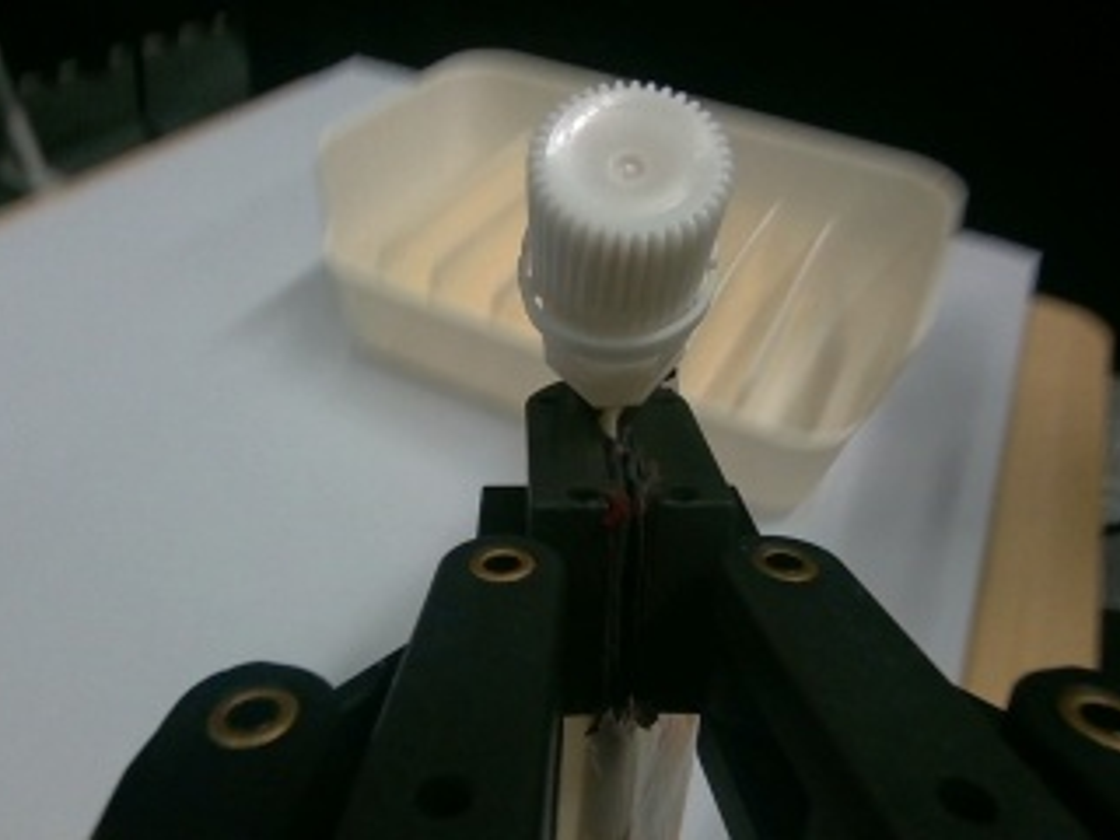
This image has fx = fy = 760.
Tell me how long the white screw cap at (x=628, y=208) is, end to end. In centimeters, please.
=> 3.9 cm.
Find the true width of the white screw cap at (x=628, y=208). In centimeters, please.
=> 2.1 cm.
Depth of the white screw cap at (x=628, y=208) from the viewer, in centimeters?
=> 7.9 cm.
